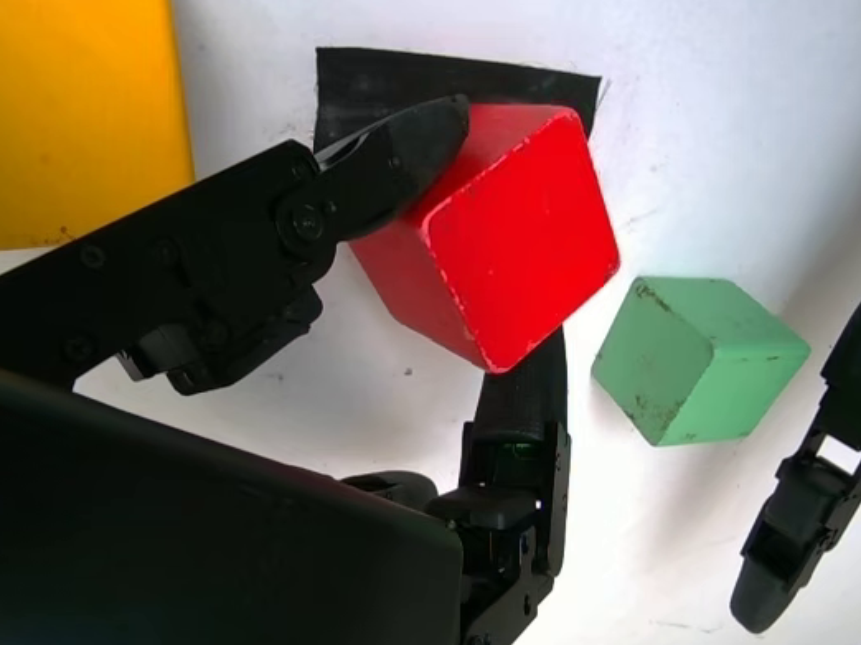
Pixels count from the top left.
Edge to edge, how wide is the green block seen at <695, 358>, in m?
0.068 meters
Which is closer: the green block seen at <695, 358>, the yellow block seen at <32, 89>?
the yellow block
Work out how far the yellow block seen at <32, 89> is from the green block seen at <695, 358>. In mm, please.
204 millimeters
